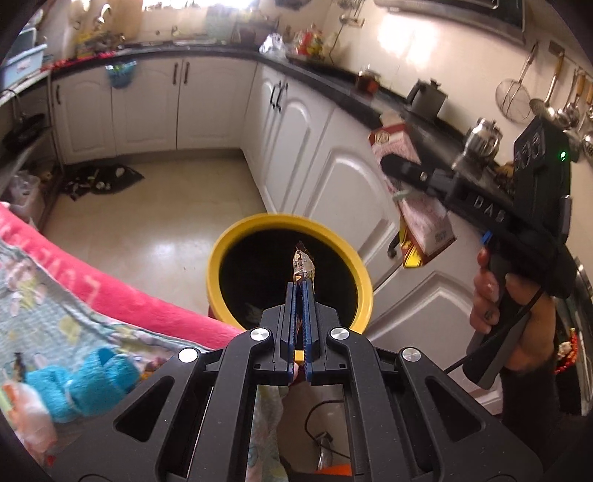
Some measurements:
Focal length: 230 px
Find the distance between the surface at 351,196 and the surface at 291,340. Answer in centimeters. 47.5 centimetres
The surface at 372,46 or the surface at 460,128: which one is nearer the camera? the surface at 460,128
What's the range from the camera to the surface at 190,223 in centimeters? 100.7 centimetres
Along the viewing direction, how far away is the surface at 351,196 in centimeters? 51.6 centimetres
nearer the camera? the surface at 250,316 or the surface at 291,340 the surface at 291,340
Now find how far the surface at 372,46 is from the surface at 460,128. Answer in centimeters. 77.5 centimetres
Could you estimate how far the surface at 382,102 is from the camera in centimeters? 54.8 centimetres
